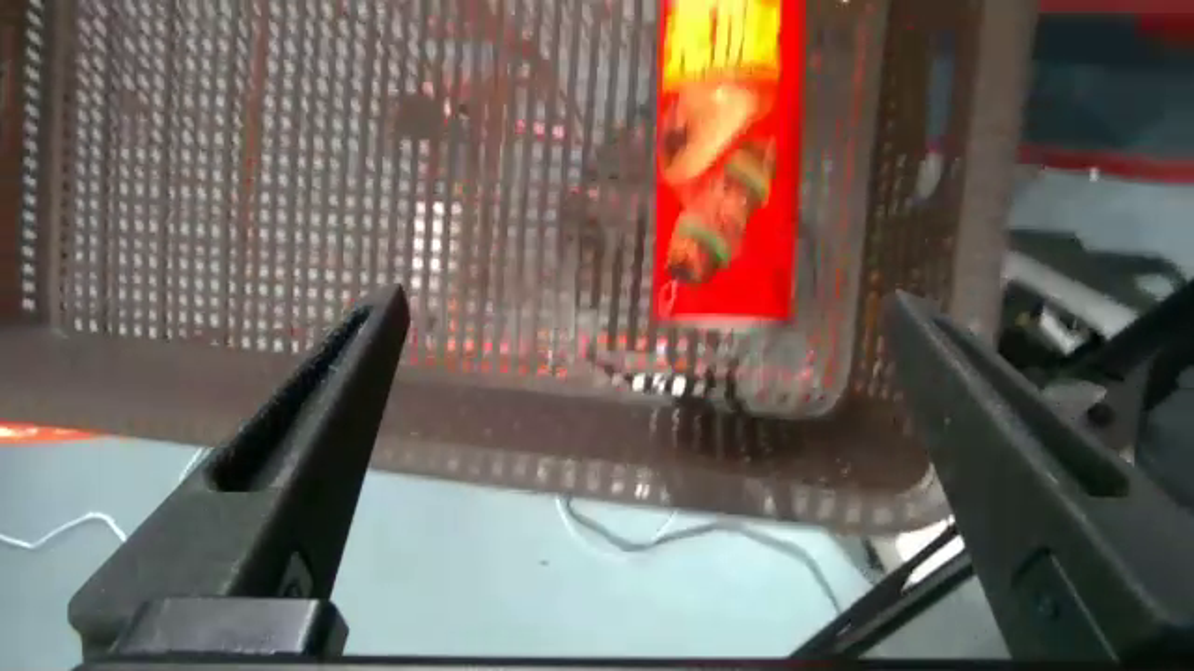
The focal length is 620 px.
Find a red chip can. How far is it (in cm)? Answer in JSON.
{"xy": [732, 40], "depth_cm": 26.1}
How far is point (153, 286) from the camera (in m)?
0.377
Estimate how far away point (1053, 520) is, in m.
0.081
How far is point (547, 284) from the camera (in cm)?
33.9
